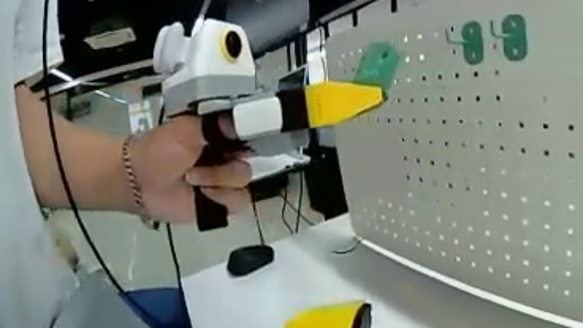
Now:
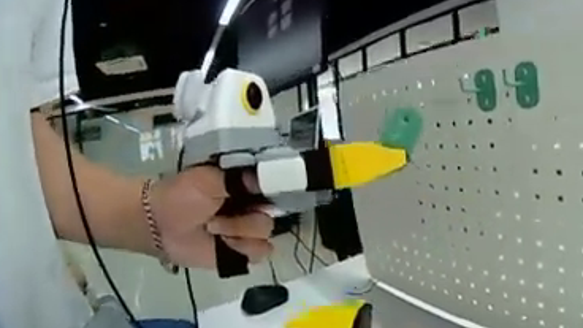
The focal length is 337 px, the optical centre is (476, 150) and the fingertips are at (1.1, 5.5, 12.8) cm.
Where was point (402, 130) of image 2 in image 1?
[378, 67]
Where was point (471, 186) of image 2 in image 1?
[456, 140]
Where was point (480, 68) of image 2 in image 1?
[468, 21]
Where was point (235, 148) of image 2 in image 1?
[213, 95]
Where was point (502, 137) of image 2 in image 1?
[489, 90]
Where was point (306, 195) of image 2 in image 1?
[282, 137]
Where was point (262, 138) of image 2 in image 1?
[241, 86]
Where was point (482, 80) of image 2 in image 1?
[469, 32]
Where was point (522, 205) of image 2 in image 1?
[507, 159]
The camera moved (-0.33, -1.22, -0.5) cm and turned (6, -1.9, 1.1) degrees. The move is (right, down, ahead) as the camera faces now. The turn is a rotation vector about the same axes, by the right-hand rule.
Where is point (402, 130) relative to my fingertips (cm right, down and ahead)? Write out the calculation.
Same point in image 1: (378, 67)
Lens distortion: too large to triangulate
Depth by eye ≈ 21.4 cm
Right of the camera = (x - centre x) · depth / focal length = (402 - 476) · 21.4 / 337 = -4.7 cm
Down from the camera = (y - centre y) · depth / focal length = (130 - 150) · 21.4 / 337 = -1.3 cm
Offset = (right, down, depth) - fingertips = (-4.7, -1.3, 21.4) - (1.1, 5.5, 12.8) = (-5.8, -6.8, 8.6) cm
Would closing now pinch that exact spot? no
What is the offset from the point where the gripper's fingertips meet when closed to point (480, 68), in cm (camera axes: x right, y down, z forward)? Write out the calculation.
Same point in image 1: (468, 21)
Lens distortion: small
Without the rotation = (468, 21) rotated by (-6, 1.9, -1.1) degrees = (477, 60)
Parallax in y = 60 - 68 = -8 px, too small to triangulate
Depth by eye ≈ 35.2 cm
Right of the camera ≈ 0.5 cm
Down from the camera ≈ -8.7 cm
Offset = (right, down, depth) - fingertips = (0.5, -8.7, 35.2) - (1.1, 5.5, 12.8) = (-0.6, -14.2, 22.4) cm
Would closing now pinch that exact spot? no
